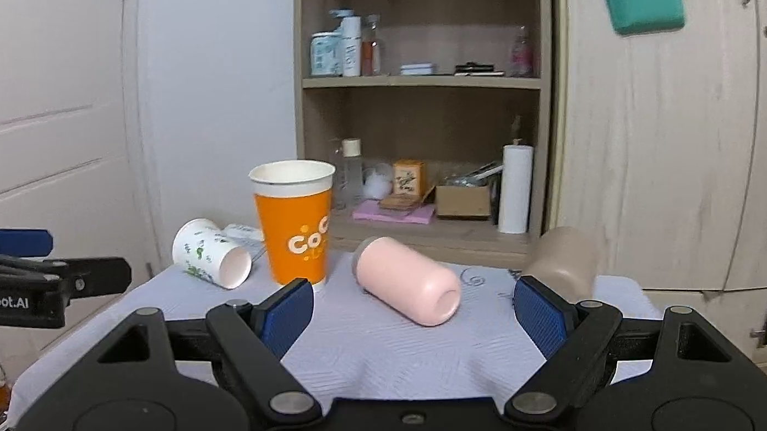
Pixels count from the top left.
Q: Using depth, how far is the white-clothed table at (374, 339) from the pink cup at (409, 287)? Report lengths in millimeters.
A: approximately 59 mm
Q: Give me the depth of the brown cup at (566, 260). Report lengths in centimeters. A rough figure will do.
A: approximately 36 cm
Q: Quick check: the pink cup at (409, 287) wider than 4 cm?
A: yes
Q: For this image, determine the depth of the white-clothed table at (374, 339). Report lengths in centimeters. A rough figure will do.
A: approximately 36 cm
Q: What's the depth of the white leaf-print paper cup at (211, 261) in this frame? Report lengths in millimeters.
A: approximately 406 mm
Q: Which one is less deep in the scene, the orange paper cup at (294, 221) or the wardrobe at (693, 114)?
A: the orange paper cup
